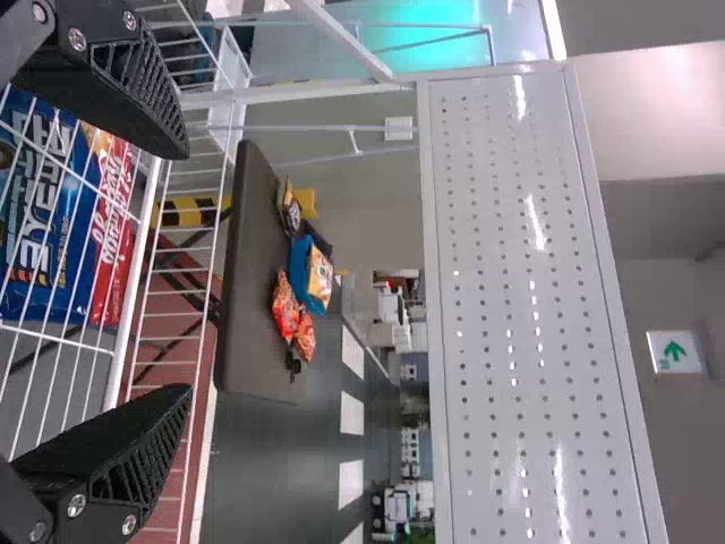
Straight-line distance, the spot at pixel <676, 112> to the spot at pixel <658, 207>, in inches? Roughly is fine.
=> 15 in
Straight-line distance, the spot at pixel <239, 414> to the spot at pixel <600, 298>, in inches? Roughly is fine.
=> 115 in
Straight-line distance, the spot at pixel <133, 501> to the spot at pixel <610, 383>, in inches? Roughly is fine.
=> 16 in
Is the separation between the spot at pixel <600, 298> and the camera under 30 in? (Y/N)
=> Y
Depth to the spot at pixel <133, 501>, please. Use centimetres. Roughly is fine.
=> 13 cm
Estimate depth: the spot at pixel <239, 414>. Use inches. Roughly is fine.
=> 117 in
